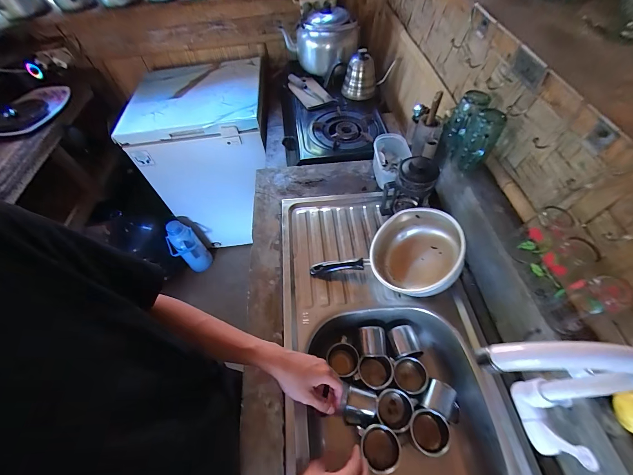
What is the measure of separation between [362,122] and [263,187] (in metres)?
0.473

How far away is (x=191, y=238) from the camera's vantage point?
1572 mm

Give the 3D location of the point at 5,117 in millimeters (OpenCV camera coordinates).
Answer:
(-1191, -458, 1084)

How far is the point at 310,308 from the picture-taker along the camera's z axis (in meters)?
0.630

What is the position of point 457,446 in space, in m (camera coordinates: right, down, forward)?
(0.278, 0.413, 0.559)

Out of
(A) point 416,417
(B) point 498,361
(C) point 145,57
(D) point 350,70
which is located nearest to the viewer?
(B) point 498,361

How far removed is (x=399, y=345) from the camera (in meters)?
0.620

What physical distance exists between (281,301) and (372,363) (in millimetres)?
261

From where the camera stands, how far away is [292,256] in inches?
27.75

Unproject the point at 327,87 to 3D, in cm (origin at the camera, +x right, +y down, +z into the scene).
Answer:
(4.5, -63.0, 119.1)

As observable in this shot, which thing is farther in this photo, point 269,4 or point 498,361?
point 269,4

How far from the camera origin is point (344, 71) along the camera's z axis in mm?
1102

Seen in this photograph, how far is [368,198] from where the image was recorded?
2.645 ft

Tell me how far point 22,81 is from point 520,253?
1877 millimetres

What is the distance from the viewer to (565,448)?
373 mm

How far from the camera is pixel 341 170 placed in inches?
34.91

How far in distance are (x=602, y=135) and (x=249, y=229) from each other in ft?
5.104

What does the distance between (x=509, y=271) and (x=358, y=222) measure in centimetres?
35.5

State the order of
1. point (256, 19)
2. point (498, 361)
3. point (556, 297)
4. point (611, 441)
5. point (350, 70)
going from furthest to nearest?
point (256, 19)
point (350, 70)
point (556, 297)
point (611, 441)
point (498, 361)

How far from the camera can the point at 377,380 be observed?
2.123ft

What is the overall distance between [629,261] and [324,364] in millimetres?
490

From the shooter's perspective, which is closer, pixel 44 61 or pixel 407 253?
pixel 407 253

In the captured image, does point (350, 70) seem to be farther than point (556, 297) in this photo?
Yes
